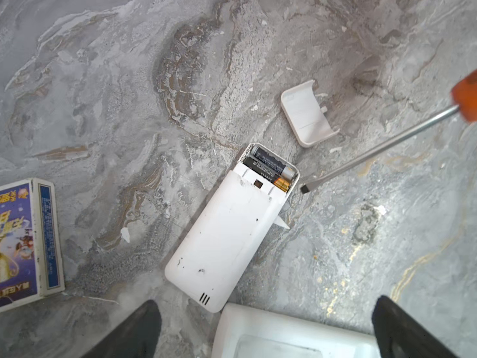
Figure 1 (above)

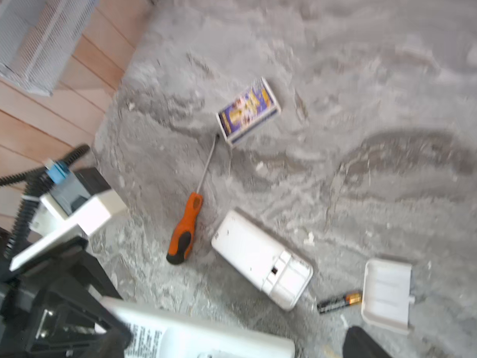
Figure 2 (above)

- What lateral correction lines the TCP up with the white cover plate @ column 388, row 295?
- right by 15.0 centimeters
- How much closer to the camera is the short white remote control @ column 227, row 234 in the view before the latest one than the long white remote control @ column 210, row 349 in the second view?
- 4.6 centimeters
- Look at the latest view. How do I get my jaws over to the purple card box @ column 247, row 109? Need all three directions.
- right by 3.0 centimeters, up by 2.5 centimeters and forward by 32.9 centimeters
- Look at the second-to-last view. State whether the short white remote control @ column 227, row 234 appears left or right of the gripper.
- left
